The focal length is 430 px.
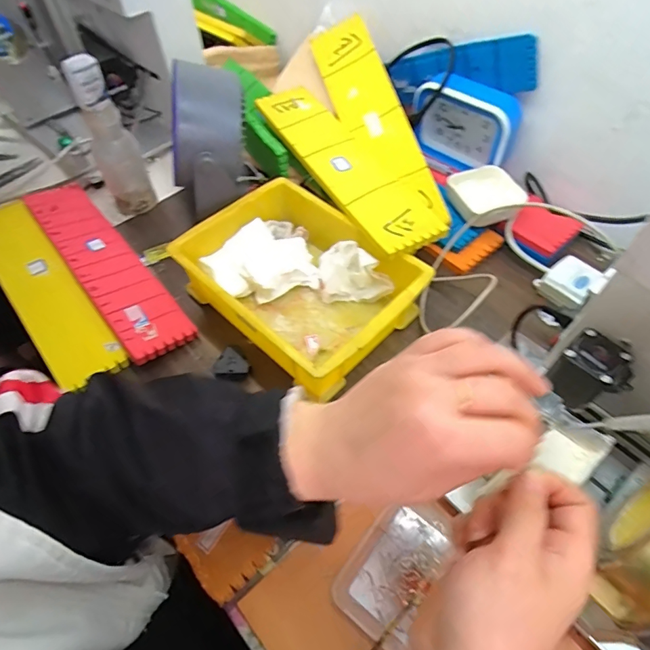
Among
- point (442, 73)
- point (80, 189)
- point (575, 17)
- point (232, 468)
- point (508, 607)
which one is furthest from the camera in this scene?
point (80, 189)

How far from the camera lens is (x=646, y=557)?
214 mm

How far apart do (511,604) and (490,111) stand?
536 millimetres

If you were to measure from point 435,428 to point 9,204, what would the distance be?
0.683 metres

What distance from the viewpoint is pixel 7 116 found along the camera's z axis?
754 millimetres

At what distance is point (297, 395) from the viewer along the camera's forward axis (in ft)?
0.921

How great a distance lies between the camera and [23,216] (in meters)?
0.591

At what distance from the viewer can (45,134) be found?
76.4 cm

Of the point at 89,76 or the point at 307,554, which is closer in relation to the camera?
the point at 307,554

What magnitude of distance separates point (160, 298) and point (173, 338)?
0.202 feet

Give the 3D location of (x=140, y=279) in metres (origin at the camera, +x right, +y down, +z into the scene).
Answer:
(-0.229, -0.057, 0.538)

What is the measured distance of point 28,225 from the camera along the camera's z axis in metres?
0.577

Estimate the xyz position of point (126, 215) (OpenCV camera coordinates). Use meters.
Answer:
(-0.288, -0.159, 0.628)

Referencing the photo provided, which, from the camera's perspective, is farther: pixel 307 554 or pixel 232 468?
pixel 307 554

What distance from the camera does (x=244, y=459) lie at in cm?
24.6

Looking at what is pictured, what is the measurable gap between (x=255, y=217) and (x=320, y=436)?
0.366 m

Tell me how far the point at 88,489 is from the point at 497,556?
22.5 cm

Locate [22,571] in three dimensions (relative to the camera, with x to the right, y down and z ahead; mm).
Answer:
(-150, 122, 214)

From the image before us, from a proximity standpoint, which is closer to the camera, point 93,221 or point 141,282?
point 141,282

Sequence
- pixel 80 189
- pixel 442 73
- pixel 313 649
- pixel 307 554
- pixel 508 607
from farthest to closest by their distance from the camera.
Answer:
1. pixel 80 189
2. pixel 442 73
3. pixel 307 554
4. pixel 313 649
5. pixel 508 607

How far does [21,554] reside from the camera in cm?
20.9

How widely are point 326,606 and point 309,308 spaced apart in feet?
0.968

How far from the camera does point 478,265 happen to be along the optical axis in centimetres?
55.8
